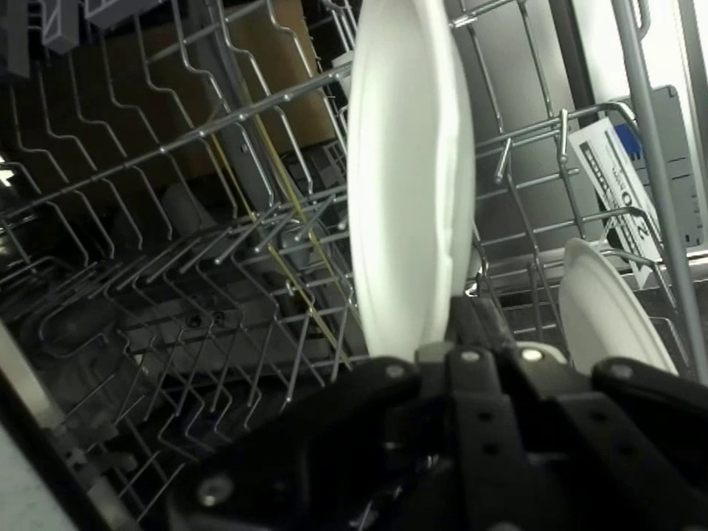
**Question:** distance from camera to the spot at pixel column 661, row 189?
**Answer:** Roughly 241 millimeters

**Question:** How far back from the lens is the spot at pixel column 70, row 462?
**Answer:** Roughly 249 millimeters

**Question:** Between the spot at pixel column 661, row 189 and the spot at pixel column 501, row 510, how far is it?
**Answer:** Roughly 216 millimeters

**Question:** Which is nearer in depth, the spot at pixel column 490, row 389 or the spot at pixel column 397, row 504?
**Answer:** The spot at pixel column 397, row 504

